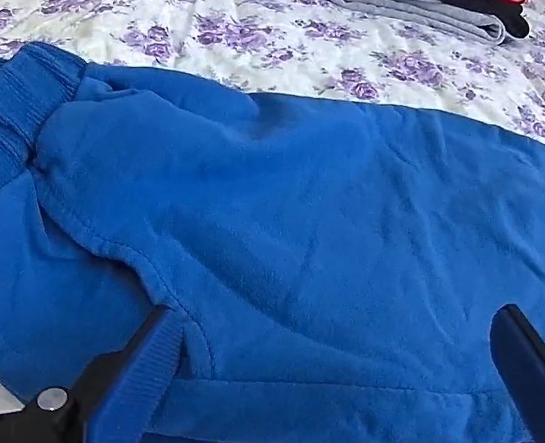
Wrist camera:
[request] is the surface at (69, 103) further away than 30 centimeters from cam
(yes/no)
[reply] No.
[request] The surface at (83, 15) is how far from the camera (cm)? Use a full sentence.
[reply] Along the camera's viewing axis, the surface at (83, 15) is 29.6 centimeters out.
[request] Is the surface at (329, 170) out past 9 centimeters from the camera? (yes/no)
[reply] Yes.
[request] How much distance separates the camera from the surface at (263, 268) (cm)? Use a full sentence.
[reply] The range from the camera to the surface at (263, 268) is 15.6 centimeters.
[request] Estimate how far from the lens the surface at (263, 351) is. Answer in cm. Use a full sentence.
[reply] In this image, the depth of the surface at (263, 351) is roughly 13.2 centimeters.
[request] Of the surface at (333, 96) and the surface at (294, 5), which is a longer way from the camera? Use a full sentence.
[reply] Ranking the surface at (333, 96) and the surface at (294, 5) by depth, the farther comes out as the surface at (294, 5).
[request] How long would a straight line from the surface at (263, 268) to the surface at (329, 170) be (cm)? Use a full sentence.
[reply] The distance separating the surface at (263, 268) and the surface at (329, 170) is roughly 6.7 centimeters.
